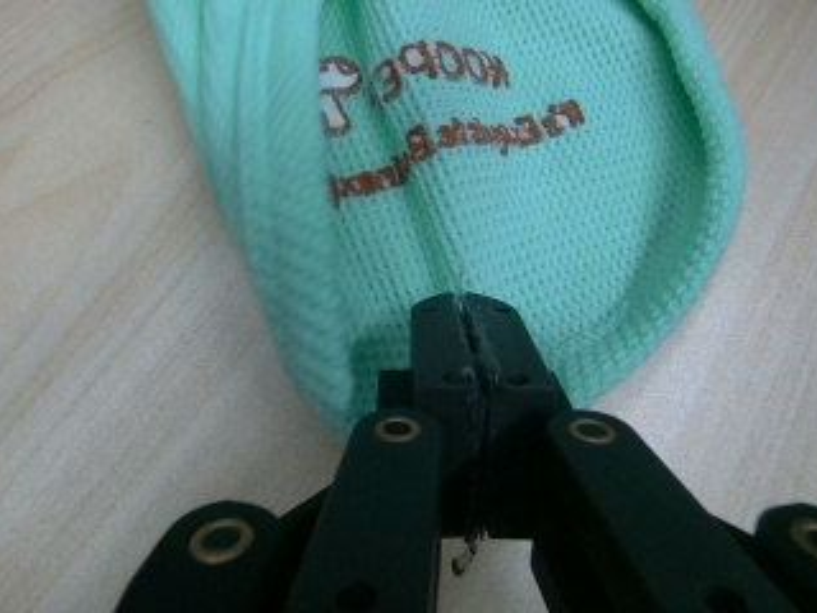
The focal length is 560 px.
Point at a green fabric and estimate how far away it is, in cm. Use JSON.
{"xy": [517, 172], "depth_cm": 10.6}
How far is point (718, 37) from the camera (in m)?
0.15
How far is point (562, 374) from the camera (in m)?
0.10
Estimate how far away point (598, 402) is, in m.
0.10
